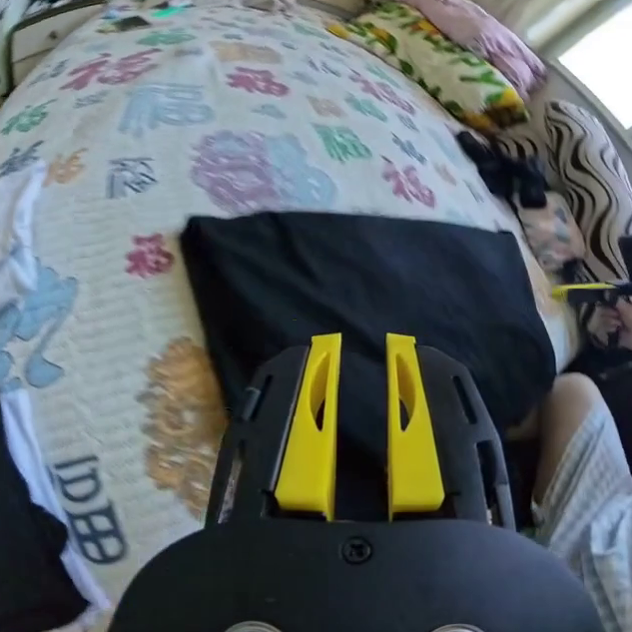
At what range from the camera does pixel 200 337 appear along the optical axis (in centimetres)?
29.0

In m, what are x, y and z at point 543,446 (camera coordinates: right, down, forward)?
(0.512, 0.301, 0.457)

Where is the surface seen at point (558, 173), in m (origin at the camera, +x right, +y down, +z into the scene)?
(1.014, -0.652, 0.824)

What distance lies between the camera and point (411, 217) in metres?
0.499

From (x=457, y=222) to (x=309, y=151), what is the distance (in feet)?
1.181

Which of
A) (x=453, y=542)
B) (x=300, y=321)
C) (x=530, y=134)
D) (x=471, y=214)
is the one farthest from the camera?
(x=530, y=134)

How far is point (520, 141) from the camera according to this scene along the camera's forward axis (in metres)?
1.021

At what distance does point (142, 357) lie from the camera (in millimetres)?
259

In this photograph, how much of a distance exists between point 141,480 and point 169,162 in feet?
1.308

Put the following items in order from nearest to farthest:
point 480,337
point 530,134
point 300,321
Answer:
point 300,321
point 480,337
point 530,134

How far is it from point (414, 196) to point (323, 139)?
221 mm

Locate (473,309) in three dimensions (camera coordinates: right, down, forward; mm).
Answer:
(281, -15, 451)

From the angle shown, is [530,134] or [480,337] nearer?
[480,337]

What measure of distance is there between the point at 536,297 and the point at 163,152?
2.924 feet

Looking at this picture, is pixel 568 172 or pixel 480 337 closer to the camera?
pixel 480 337

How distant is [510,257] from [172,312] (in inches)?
26.91

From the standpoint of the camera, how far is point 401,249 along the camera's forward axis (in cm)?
42.2

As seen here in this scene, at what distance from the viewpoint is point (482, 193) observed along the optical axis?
72.7 cm

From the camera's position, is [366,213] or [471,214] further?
[471,214]

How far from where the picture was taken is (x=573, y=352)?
65.9cm

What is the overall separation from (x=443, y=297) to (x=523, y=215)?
27.88 inches

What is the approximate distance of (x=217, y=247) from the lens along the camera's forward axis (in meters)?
0.301

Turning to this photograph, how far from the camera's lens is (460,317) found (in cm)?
43.0
